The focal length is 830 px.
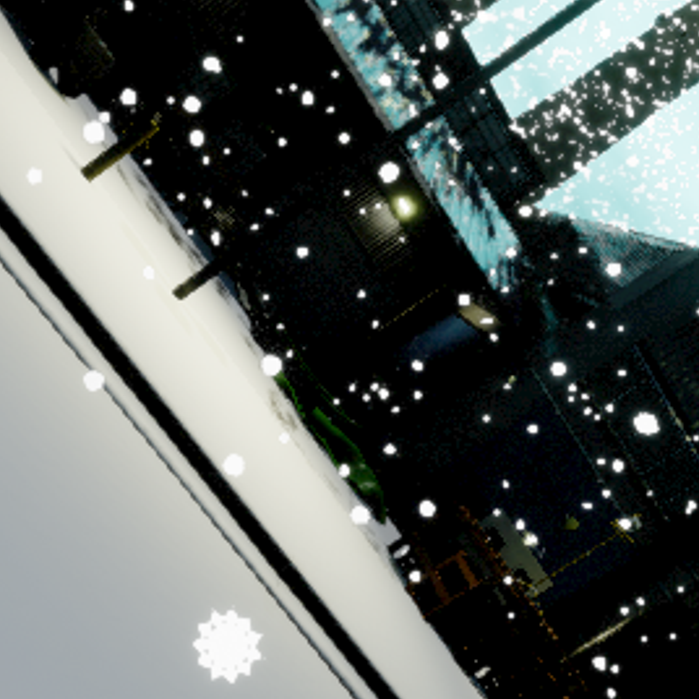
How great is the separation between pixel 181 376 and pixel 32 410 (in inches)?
137

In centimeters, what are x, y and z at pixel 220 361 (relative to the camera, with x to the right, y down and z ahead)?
(-190, 20, 1179)

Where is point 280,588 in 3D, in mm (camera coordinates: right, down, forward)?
(-697, 2304, 7865)

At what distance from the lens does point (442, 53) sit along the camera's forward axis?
29503 millimetres

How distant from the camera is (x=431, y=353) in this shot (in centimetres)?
2666

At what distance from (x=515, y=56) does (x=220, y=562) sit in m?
8.17

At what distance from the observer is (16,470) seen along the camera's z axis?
14.8ft

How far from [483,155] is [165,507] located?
86.4 ft

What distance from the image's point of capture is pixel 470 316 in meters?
27.4

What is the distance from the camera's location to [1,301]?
597 centimetres

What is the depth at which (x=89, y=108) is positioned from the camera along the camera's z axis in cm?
1833

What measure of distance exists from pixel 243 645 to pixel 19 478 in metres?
3.14

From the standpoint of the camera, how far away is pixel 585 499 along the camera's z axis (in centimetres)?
2300

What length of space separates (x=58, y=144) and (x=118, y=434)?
5.76 m

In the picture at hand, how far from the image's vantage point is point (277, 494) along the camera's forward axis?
955 centimetres

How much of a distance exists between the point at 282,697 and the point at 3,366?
3.23 m

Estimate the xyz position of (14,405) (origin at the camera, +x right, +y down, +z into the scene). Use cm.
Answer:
(-212, 36, 504)

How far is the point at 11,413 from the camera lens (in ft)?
16.2
